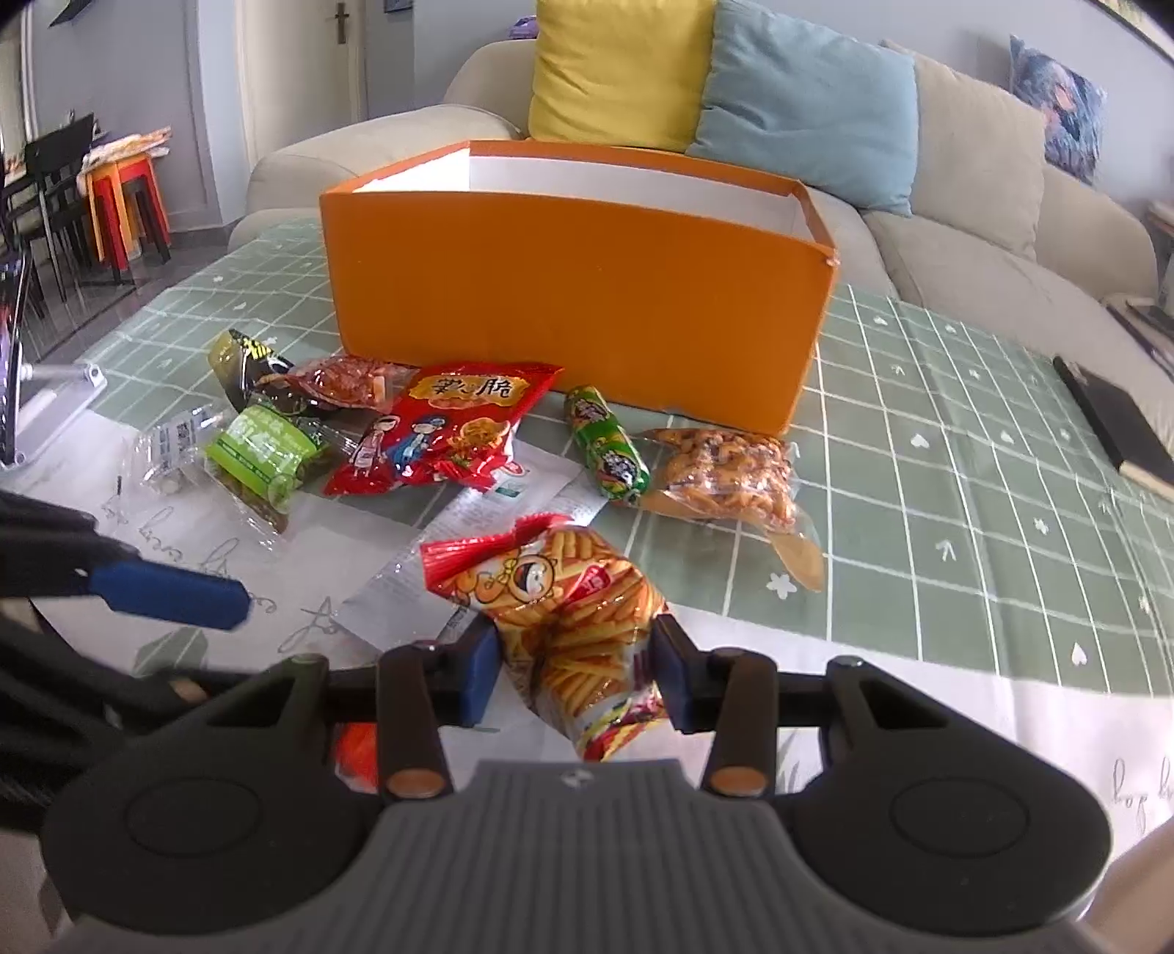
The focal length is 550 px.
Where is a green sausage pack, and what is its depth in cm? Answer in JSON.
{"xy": [604, 444], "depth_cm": 25.0}
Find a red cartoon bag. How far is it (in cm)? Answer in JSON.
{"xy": [439, 434], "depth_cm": 24.2}
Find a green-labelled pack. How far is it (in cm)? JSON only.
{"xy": [257, 456], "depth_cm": 21.5}
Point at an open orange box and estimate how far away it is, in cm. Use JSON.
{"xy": [579, 293], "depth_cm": 26.8}
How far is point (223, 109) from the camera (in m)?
1.418
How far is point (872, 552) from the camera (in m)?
0.242
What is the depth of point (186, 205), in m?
1.672
